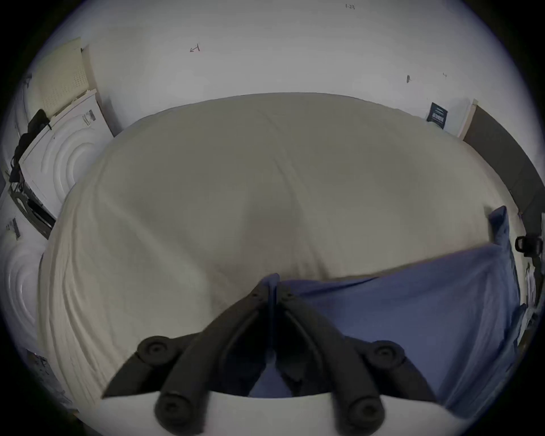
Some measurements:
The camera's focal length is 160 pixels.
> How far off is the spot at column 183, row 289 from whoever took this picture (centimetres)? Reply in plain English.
The distance from the camera to the spot at column 183, row 289 is 11.4 cm.
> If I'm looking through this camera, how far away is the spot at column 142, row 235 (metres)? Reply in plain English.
In camera coordinates, the spot at column 142, row 235 has a depth of 0.146 m.
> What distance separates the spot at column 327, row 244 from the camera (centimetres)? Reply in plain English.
The spot at column 327, row 244 appears at a camera distance of 13.3 cm.
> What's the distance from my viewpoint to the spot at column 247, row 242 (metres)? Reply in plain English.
The distance between the lens and the spot at column 247, row 242 is 0.138 m.
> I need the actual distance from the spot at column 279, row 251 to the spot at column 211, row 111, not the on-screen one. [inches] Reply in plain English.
From the spot at column 279, row 251 to the spot at column 211, row 111 it is 18.8 in.
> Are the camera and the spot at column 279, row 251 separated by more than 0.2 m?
No.
